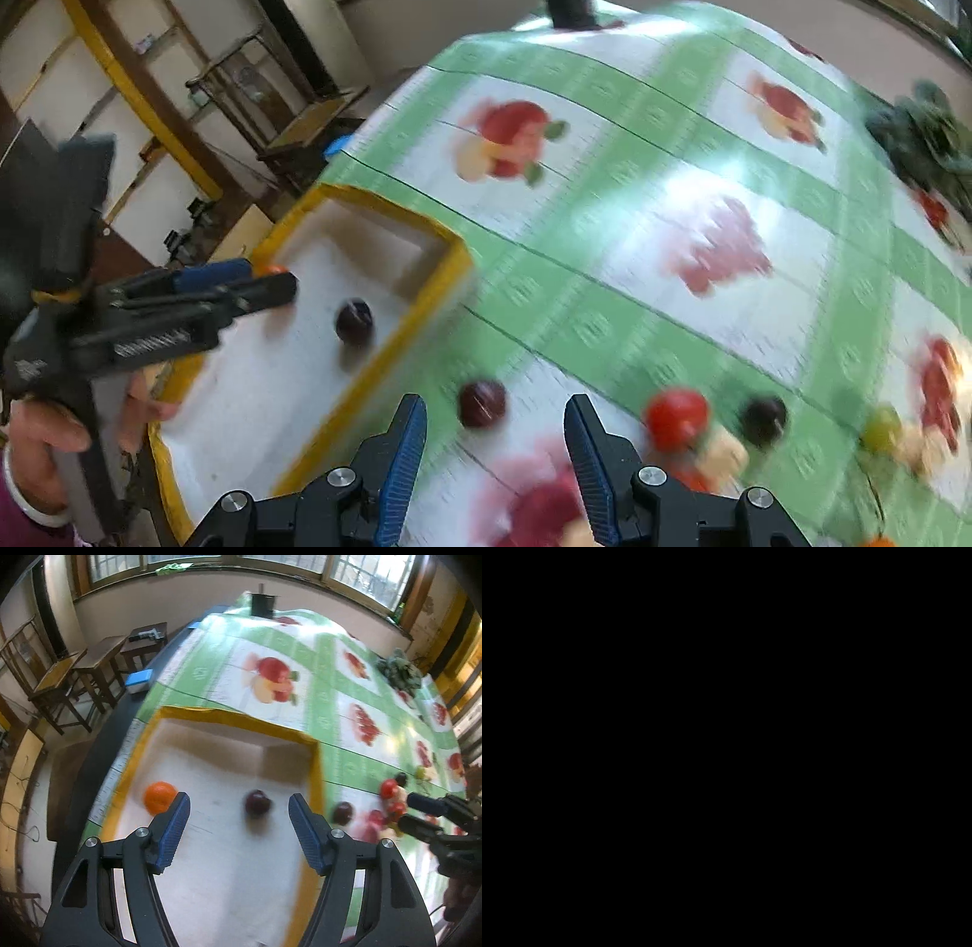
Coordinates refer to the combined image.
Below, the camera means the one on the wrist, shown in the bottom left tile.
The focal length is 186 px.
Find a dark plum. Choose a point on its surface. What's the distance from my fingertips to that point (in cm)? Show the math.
Where the fingertips would meet: at (238, 800), depth ≈ 13.1 cm
Dark plum: at (257, 803), depth ≈ 17.3 cm
Ahead = object depth − fingertip depth = 17.3 − 13.1 = 4.2 cm
Right of the fingertips ≈ 1.8 cm
Down from the fingertips ≈ 1.4 cm
Distance = √(ahead² + right² + down²) = √(4.2² + 1.8² + 1.4²) = 4.8 cm
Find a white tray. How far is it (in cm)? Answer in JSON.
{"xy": [216, 723], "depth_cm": 20.4}
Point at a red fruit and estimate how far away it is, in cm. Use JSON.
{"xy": [388, 789], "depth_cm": 19.8}
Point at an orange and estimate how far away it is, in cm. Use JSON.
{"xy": [159, 797], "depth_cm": 15.3}
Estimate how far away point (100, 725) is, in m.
1.07
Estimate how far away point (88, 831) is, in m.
0.14
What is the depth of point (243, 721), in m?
0.19
